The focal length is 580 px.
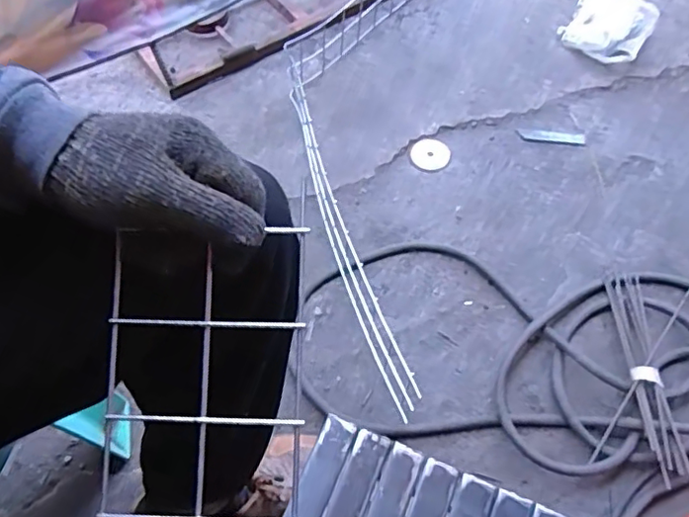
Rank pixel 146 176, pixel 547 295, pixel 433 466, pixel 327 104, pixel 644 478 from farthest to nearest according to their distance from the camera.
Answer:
1. pixel 327 104
2. pixel 547 295
3. pixel 644 478
4. pixel 433 466
5. pixel 146 176

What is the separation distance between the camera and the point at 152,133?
314mm

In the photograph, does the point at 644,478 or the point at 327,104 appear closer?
the point at 644,478

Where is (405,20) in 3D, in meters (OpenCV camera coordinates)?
(0.130, -0.505, 1.250)

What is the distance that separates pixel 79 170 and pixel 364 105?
0.84m

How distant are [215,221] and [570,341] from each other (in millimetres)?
688

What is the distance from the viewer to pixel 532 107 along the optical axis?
112.0 cm

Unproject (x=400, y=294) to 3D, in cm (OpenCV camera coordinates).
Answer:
(8.8, 5.6, 90.9)

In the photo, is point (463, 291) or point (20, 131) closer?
point (20, 131)

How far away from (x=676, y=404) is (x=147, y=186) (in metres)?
0.81

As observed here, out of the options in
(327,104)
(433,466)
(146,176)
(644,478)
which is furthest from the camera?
(327,104)

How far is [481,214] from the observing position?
0.98 metres

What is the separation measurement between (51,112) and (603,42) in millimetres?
1155

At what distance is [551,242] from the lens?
955 millimetres

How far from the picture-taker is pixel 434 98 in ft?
3.68

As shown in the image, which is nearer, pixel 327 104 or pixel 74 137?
pixel 74 137

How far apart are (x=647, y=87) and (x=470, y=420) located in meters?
0.79

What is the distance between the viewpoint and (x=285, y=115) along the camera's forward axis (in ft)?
3.61

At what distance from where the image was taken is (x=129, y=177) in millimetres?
298

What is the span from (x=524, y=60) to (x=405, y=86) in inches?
10.79

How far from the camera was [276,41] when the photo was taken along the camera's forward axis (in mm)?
1151

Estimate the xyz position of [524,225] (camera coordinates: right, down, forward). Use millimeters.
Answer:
(301, -54, 977)

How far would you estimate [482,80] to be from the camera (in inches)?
45.36
